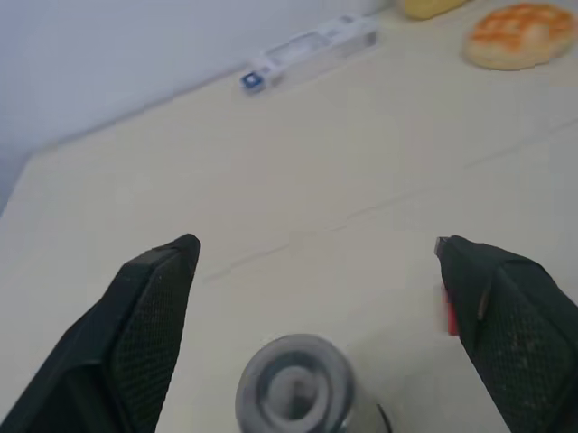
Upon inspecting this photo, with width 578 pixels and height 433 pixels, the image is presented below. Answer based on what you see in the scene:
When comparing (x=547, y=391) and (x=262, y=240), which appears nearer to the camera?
(x=547, y=391)

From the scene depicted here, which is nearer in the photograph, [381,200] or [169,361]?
[169,361]

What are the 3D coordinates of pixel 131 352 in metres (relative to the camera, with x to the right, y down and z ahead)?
(-0.028, 0.024, 0.062)

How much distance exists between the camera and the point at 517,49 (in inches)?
13.36

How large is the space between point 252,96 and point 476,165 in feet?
1.064

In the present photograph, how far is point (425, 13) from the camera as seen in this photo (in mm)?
490

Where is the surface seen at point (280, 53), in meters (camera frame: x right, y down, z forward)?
(-0.012, -0.235, 0.506)

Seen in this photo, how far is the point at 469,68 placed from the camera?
382 mm

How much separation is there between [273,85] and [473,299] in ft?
1.546

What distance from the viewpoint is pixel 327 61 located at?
1.596ft

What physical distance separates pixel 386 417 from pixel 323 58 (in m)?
0.452

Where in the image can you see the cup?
[294,390]

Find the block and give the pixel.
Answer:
(452, 321)

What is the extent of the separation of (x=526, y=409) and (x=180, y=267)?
0.255ft

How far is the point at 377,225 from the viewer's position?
0.275m

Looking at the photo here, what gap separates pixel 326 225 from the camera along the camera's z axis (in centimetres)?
29.2

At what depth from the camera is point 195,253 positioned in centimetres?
10.2

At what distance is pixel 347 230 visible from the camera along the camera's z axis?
0.922 feet

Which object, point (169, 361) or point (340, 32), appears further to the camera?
point (340, 32)
